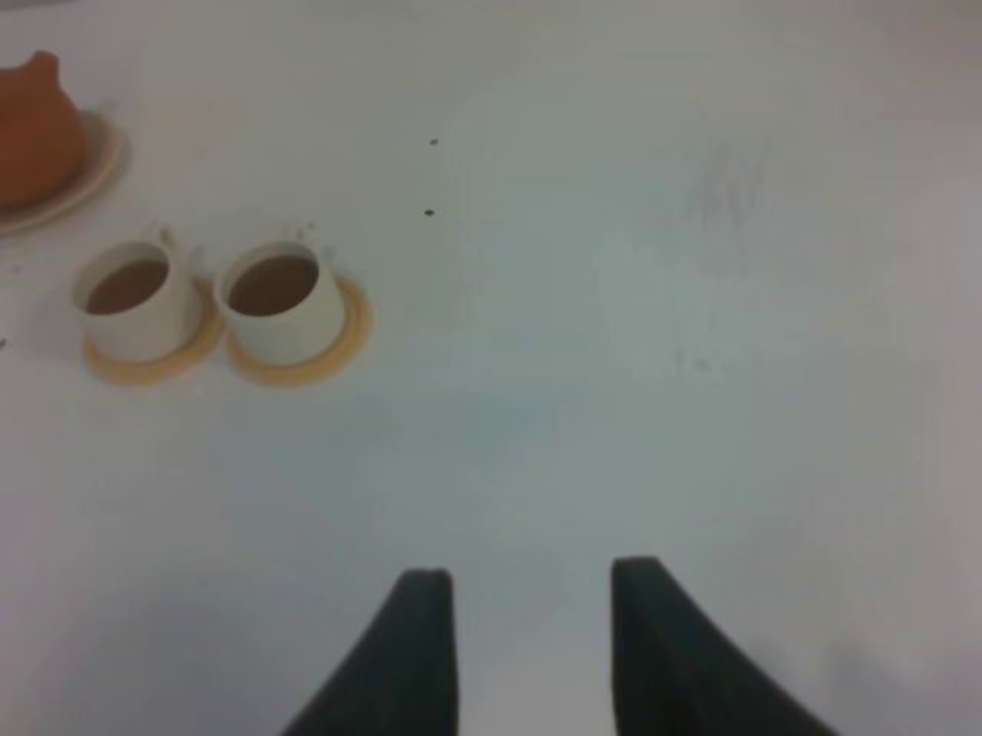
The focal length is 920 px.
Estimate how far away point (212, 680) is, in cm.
35.8
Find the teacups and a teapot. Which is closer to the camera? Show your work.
Teacups: pixel (138, 299), depth ≈ 45.6 cm
Teapot: pixel (31, 131), depth ≈ 52.5 cm
Comparison: 45.6 < 52.5
Closer: teacups
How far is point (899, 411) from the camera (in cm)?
38.7
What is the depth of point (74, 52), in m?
0.657
